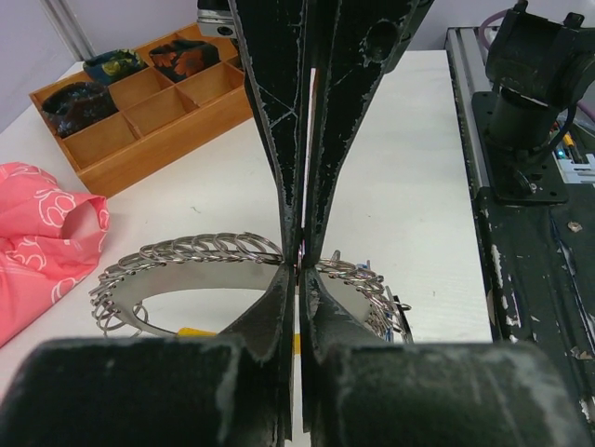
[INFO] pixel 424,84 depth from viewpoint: 53.6 cm.
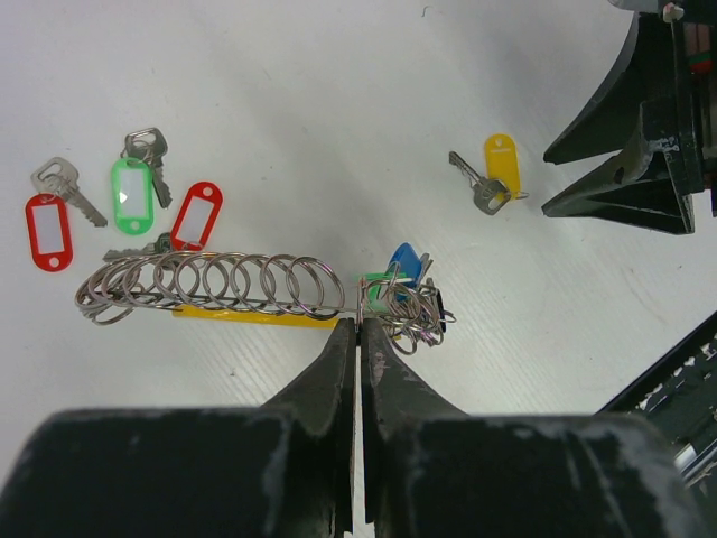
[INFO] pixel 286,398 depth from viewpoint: 8.2 cm.
